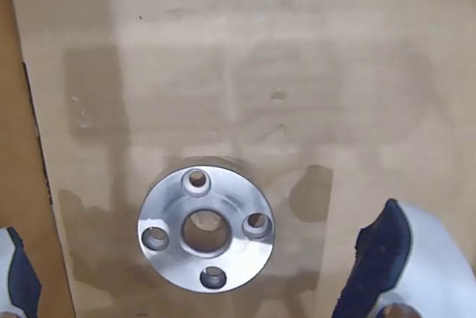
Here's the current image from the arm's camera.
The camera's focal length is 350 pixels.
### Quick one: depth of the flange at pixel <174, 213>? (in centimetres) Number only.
14.3

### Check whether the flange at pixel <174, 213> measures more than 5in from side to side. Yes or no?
No.

